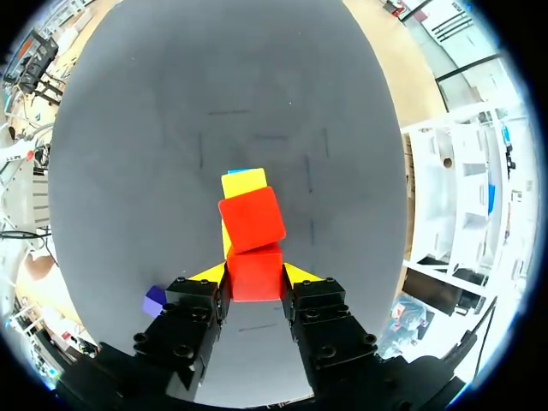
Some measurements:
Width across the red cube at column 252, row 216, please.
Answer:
1.2 inches
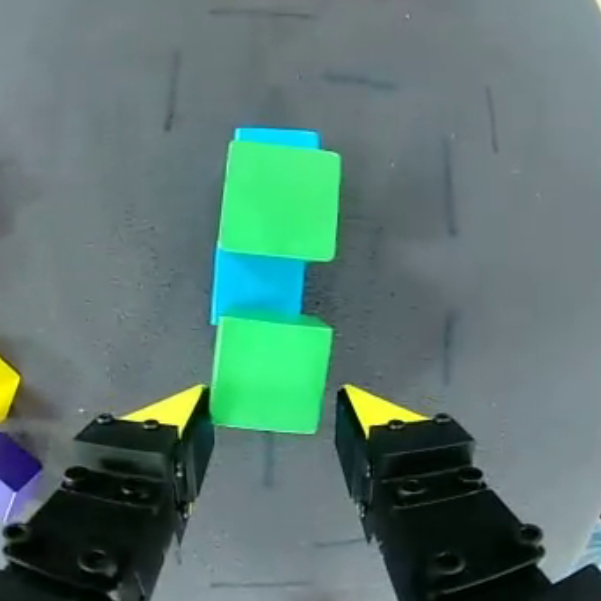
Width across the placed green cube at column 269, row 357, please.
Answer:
1.1 inches
